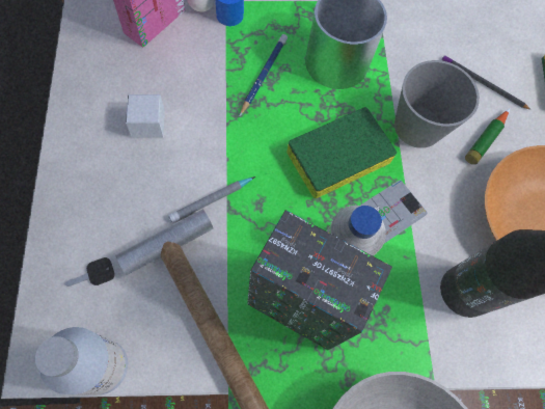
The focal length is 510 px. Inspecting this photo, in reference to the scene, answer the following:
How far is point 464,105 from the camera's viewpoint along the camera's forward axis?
24.15 inches

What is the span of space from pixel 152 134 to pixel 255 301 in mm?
252

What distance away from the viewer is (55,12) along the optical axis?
1.04 meters

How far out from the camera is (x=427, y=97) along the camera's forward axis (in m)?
0.65

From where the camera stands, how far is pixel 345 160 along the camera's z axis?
0.61m

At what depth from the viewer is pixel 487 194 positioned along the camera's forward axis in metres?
0.59

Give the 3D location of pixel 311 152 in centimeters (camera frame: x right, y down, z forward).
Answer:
(4.7, -6.3, 60.9)

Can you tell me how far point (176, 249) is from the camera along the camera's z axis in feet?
1.84

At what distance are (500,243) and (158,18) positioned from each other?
1.645 ft

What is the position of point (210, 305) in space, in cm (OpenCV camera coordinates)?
(-6.7, 10.9, 54.5)

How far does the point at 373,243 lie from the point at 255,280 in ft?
0.45

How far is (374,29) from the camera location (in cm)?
64.9

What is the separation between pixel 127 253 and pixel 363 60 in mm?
368

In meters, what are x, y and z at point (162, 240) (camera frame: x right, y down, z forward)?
(-0.123, 0.040, 0.561)

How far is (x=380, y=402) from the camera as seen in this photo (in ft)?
1.74

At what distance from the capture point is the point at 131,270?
0.56m
